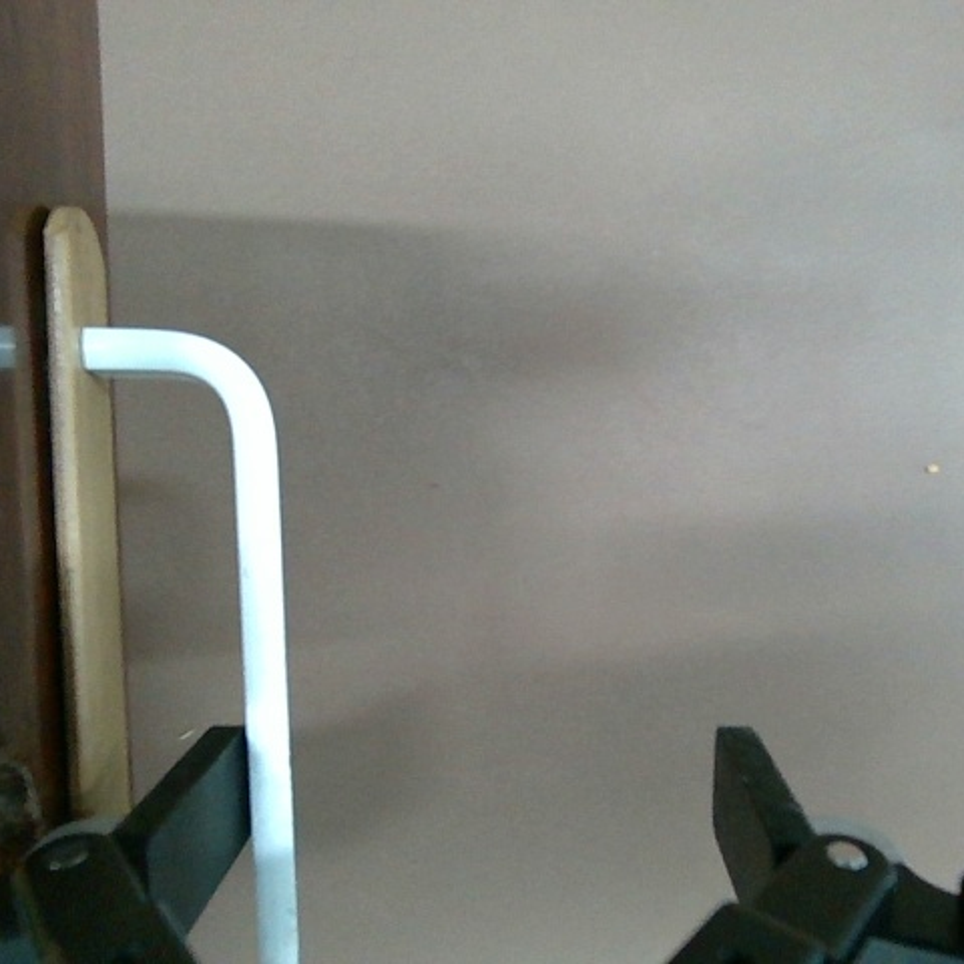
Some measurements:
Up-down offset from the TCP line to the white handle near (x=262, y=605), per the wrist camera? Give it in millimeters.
up by 45
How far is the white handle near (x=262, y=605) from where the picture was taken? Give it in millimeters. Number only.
133
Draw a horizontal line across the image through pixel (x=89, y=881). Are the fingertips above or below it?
above
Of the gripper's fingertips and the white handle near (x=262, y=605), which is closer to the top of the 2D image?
the white handle near (x=262, y=605)
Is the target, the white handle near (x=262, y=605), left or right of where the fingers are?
left
